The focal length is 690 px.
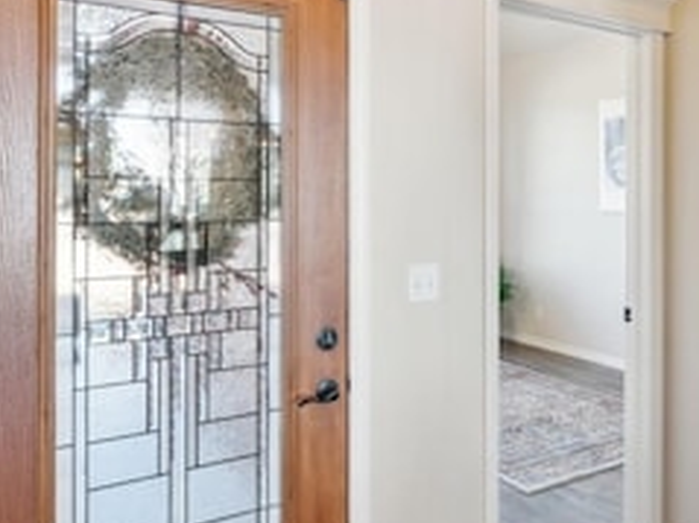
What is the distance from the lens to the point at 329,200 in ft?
6.59

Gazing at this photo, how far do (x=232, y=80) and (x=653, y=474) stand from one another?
2.28m

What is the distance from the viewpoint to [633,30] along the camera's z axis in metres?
2.55

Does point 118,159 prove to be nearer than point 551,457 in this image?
Yes

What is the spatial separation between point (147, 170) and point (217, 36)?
41 centimetres

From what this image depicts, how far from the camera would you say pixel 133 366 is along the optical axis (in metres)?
1.83

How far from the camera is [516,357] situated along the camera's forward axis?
6274 millimetres

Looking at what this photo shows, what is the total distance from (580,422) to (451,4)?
325 centimetres

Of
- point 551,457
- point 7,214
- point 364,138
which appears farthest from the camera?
point 551,457

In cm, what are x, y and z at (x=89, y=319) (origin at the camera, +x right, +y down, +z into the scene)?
(-61, 13, 177)

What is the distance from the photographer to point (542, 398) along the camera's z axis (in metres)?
5.01

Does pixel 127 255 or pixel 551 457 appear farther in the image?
pixel 551 457

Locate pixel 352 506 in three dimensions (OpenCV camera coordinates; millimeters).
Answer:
(31, 718, 2119)

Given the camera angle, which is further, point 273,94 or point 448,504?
point 448,504

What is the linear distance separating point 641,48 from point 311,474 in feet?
6.75

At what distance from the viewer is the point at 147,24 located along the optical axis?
1779 millimetres

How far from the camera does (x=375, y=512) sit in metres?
2.17

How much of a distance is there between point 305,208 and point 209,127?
0.34m

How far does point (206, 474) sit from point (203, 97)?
999mm

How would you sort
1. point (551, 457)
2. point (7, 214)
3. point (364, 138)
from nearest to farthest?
1. point (7, 214)
2. point (364, 138)
3. point (551, 457)

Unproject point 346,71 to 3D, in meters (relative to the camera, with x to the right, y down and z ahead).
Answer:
(0.01, -0.56, 2.00)

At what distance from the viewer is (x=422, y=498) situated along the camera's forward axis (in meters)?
2.25

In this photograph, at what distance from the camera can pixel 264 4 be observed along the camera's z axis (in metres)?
1.88
